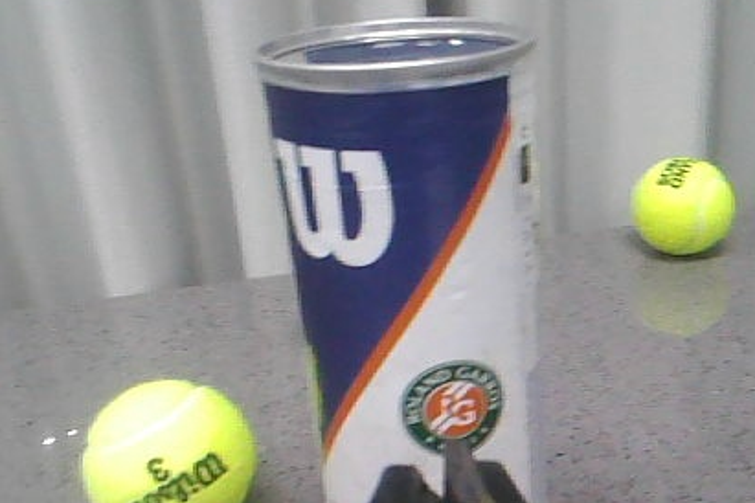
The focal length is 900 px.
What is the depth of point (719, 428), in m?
0.43
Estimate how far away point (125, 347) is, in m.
0.56
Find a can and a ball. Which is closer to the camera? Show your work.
Can: pixel (401, 268), depth ≈ 22.6 cm
Ball: pixel (169, 461), depth ≈ 34.7 cm
Compare the depths: 22.6 < 34.7
Closer: can
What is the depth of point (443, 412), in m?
0.24
